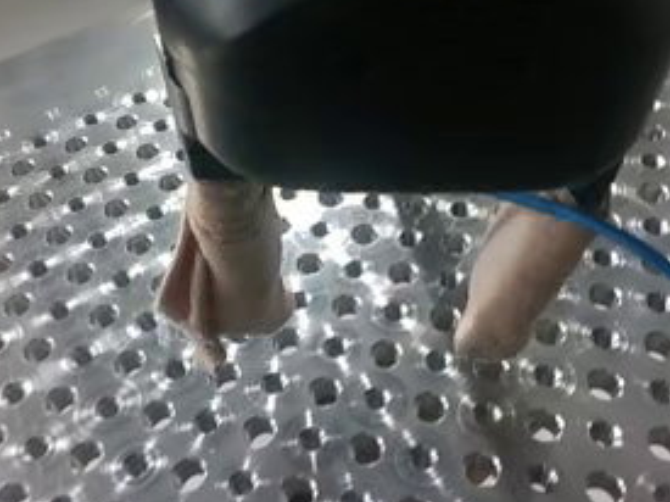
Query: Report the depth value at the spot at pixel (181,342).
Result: 212 millimeters, roughly.
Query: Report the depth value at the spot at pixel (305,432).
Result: 189 millimeters, roughly.
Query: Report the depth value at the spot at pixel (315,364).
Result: 202 millimeters, roughly.
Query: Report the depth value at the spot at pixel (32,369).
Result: 211 millimeters, roughly.
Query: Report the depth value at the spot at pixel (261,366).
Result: 203 millimeters, roughly.
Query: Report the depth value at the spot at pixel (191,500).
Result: 181 millimeters, roughly.
